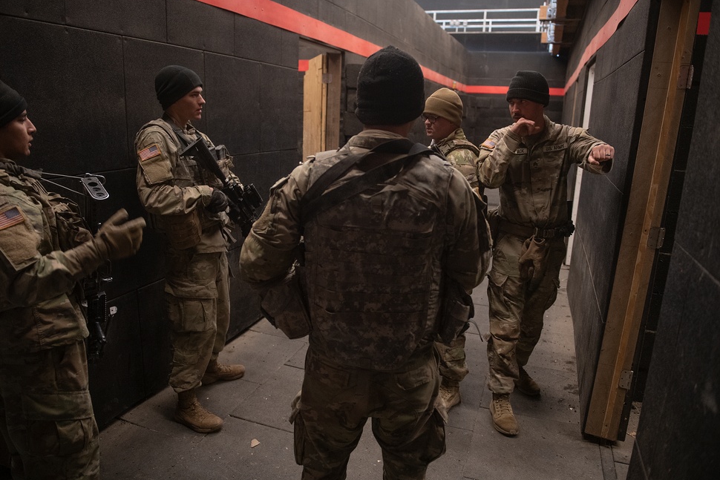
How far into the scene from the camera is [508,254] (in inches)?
119

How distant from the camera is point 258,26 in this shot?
12.8ft

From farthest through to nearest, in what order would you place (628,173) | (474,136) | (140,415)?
(474,136) → (140,415) → (628,173)

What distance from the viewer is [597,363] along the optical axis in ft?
9.04

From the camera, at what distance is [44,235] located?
182 cm

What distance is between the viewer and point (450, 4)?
17.8m

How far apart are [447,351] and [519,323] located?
47cm

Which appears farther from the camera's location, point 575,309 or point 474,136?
point 474,136

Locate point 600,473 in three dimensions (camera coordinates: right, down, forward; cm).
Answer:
(122, 119, 259)

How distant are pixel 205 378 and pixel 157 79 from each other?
1.88 m

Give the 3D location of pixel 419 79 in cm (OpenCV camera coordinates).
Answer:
(20, -54, 170)

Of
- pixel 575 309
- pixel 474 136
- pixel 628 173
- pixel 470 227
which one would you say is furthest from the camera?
pixel 474 136

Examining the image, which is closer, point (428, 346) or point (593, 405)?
point (428, 346)

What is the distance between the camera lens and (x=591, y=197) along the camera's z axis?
3.90m

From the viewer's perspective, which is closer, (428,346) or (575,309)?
(428,346)

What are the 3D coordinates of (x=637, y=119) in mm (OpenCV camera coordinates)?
(1309, -571, 2389)

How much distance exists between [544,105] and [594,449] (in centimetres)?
195

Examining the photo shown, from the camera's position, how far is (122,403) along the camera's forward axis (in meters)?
2.95

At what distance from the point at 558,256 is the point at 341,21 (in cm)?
370

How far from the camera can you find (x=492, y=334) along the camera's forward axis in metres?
3.10

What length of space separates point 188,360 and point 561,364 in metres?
2.67

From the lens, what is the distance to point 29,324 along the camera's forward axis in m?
1.82

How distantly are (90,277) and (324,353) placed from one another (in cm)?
111
